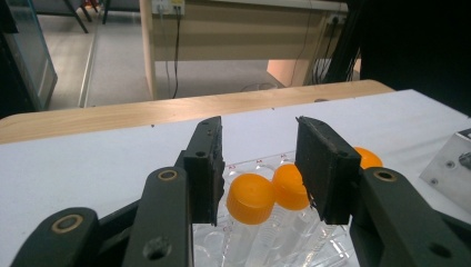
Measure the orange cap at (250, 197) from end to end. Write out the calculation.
True span ~ 2.2 cm
Opposite edges: (243, 221), (258, 175)
Span in pixels = sqrt((258 - 243)**2 + (221 - 175)**2) = 48 px
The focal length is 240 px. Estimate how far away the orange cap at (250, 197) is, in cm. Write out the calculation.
Distance = focal length * true span / span in pixels = 240 * 2.2 / 48 = 11.0 cm
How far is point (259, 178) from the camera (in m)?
0.11
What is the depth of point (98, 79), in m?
1.88
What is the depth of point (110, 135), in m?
0.31
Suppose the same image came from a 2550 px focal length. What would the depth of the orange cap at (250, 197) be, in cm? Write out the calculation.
Distance = focal length * true span / span in pixels = 2550 * 2.2 / 48 = 116.9 cm
